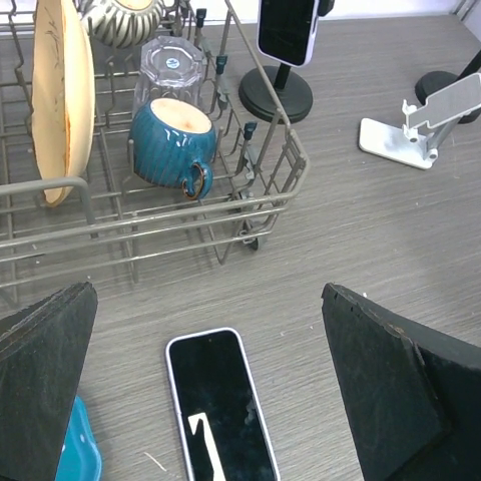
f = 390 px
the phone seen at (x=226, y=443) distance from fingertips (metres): 0.25
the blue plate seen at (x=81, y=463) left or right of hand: left
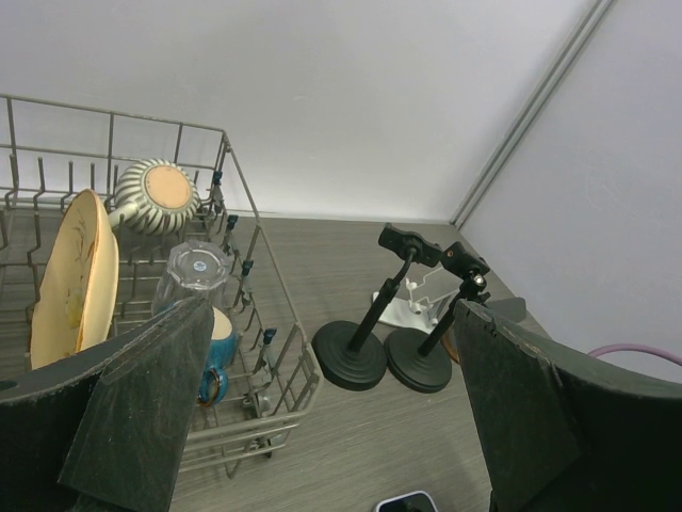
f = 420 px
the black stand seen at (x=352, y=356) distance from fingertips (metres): 0.44
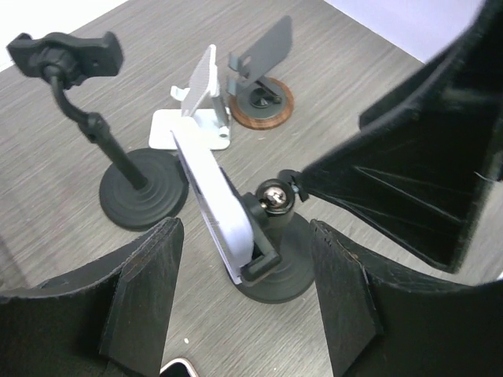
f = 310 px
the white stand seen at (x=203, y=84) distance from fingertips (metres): 0.23
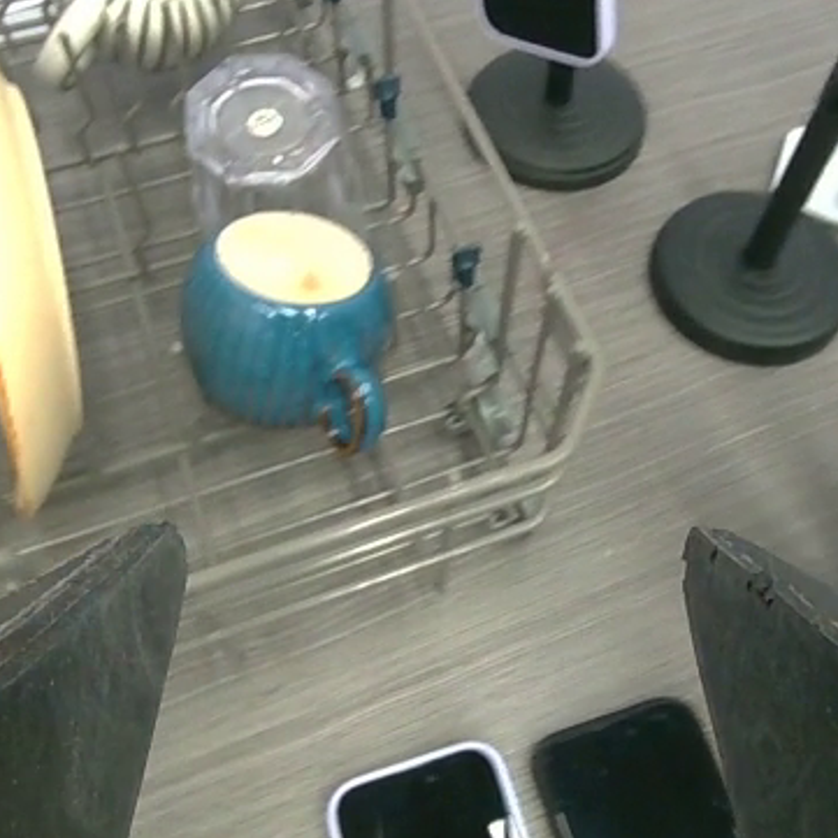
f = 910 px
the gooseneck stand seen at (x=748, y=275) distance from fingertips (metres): 0.39
